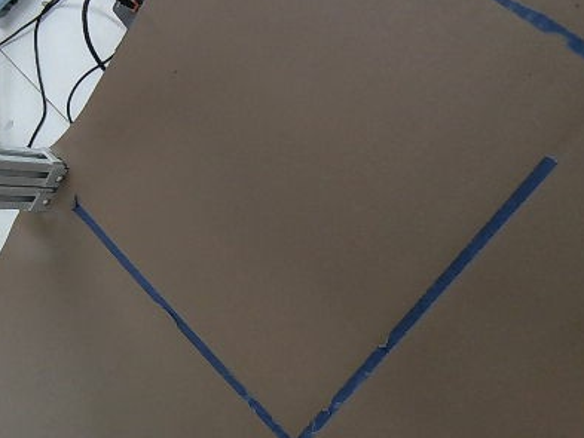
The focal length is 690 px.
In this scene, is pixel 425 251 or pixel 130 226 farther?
pixel 130 226

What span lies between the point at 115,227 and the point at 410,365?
1.094ft

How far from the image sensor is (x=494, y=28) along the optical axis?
53.6 centimetres

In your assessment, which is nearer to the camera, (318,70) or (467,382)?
(467,382)

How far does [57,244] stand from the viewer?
0.75 m

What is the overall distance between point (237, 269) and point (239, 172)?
0.09 metres

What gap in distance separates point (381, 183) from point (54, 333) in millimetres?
412

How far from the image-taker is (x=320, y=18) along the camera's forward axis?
0.60 m

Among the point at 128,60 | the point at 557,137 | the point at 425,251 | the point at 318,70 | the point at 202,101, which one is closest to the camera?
the point at 557,137

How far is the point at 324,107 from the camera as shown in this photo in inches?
23.60

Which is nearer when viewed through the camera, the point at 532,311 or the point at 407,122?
the point at 532,311

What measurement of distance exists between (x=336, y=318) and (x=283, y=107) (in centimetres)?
19.2

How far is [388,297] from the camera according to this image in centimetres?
57.4

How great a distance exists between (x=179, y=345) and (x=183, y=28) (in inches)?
12.26

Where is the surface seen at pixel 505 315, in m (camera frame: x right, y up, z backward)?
(0.159, -0.073, -0.533)

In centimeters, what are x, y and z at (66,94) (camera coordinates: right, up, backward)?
(-29.4, 16.3, -87.4)

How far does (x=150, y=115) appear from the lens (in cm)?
68.6

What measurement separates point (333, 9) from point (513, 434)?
37.0cm

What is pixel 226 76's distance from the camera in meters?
0.64

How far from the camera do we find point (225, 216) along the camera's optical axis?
0.65 meters

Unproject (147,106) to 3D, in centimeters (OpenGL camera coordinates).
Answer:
(-14.6, 11.5, -68.7)

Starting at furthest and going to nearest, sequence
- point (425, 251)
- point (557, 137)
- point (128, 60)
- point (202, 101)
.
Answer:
1. point (128, 60)
2. point (202, 101)
3. point (425, 251)
4. point (557, 137)

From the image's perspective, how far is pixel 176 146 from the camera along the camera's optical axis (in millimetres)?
672
